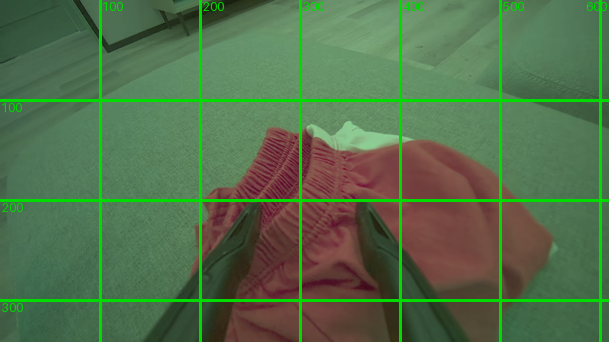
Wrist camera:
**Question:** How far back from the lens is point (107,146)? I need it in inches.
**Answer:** 10.1in

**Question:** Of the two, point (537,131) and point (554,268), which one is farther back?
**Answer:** point (537,131)

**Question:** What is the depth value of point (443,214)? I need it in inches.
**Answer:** 4.0in

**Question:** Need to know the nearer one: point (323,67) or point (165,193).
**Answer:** point (165,193)

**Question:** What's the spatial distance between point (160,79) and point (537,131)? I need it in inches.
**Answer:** 18.1in

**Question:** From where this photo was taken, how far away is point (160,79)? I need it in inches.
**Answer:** 13.8in

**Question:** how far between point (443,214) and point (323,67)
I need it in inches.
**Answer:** 10.2in

